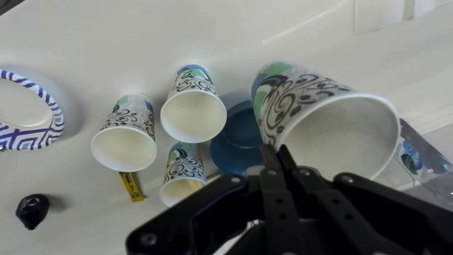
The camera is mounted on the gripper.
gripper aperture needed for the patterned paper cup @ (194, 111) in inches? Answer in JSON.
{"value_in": 3.3}
